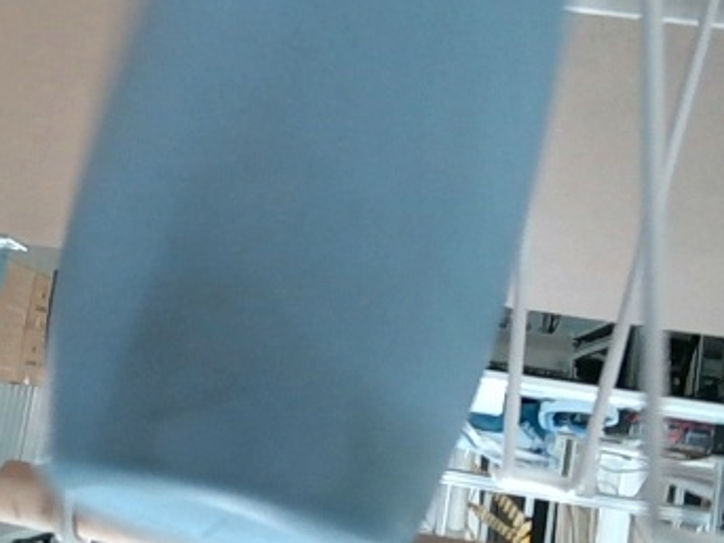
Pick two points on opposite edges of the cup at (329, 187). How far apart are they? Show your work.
Physical size ≈ 7.3 cm
Opposite edges: (102, 122), (520, 242)
Size in the image = √((520 - 102)² + (242 - 122)²) = 435 px
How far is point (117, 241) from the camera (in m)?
0.125
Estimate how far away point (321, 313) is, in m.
0.120
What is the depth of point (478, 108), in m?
0.131
